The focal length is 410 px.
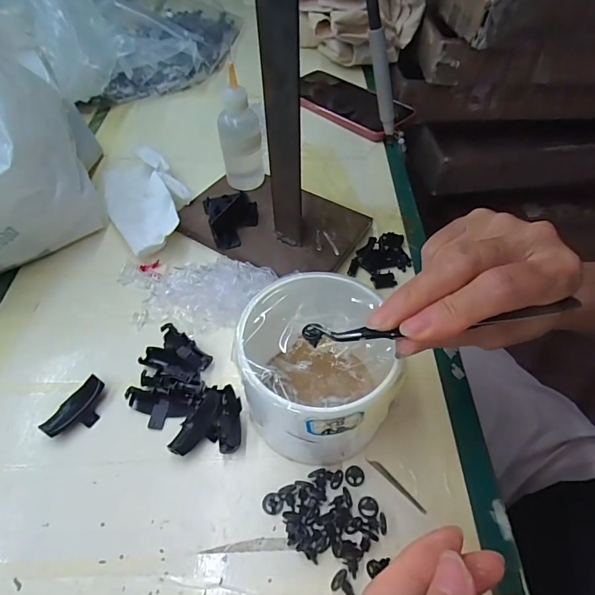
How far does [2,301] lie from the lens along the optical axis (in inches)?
12.36

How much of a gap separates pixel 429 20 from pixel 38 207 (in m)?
0.52

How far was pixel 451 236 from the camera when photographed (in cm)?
21.6

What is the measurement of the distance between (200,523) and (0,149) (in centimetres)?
26.1

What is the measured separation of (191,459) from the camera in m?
0.24

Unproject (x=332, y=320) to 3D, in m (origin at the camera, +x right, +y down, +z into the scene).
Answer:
(0.019, 0.013, 0.220)

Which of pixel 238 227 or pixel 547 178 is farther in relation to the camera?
pixel 547 178

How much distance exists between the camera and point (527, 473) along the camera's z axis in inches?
15.22

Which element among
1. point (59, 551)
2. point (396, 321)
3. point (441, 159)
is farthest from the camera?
point (441, 159)

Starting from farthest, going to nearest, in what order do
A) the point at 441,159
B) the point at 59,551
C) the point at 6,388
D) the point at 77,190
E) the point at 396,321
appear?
the point at 441,159
the point at 77,190
the point at 6,388
the point at 59,551
the point at 396,321

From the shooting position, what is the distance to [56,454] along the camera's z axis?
242mm

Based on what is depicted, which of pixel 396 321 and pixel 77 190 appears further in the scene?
pixel 77 190

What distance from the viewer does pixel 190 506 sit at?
0.23 metres

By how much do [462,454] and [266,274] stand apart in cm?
17.9

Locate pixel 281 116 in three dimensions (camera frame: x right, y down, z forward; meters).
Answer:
(-0.010, -0.114, 0.260)

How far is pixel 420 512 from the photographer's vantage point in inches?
8.79

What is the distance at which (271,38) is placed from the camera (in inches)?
8.90

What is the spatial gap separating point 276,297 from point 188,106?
380 mm

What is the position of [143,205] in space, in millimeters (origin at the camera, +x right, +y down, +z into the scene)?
(-132, -79, 355)

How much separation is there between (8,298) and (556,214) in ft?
2.35

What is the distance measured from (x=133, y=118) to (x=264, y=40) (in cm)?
30.5

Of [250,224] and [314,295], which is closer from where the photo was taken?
[314,295]

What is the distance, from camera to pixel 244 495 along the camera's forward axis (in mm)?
228
